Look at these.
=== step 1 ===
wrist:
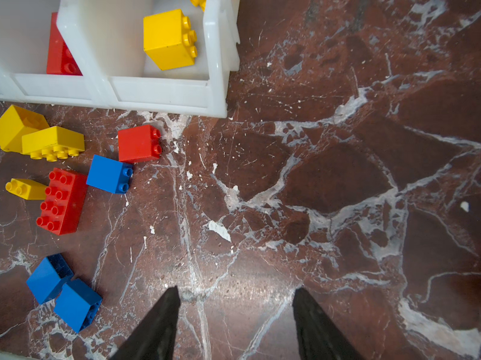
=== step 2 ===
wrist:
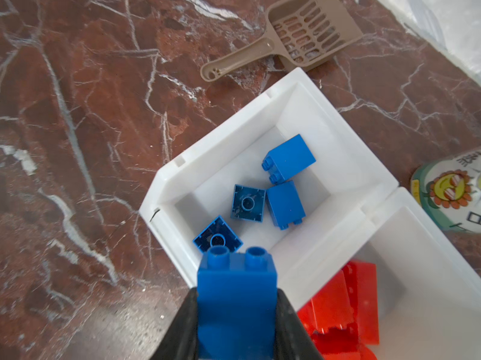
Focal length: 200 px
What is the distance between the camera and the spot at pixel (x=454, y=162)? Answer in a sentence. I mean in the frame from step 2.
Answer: From where the picture was taken, the spot at pixel (x=454, y=162) is about 210 mm away.
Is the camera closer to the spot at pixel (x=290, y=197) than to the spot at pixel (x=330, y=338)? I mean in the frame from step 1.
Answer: no
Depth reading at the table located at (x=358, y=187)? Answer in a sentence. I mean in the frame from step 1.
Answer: From the lens, the table located at (x=358, y=187) is about 181 mm away.
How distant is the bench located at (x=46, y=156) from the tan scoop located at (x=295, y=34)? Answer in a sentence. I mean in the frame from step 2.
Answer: The straight-line distance between the tan scoop located at (x=295, y=34) and the bench located at (x=46, y=156) is 335 mm.
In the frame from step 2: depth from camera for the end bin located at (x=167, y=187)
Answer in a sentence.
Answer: The range from the camera to the end bin located at (x=167, y=187) is 158 mm.
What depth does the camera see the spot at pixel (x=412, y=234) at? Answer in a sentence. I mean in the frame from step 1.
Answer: The z-distance from the camera to the spot at pixel (x=412, y=234) is 172 mm.
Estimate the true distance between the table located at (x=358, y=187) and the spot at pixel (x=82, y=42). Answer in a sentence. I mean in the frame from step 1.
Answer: Between the table located at (x=358, y=187) and the spot at pixel (x=82, y=42), the distance is 253 mm.
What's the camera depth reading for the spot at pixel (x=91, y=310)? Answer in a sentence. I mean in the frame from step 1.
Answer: The depth of the spot at pixel (x=91, y=310) is 212 mm.
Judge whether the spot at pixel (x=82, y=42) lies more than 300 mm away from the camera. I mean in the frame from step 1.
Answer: no
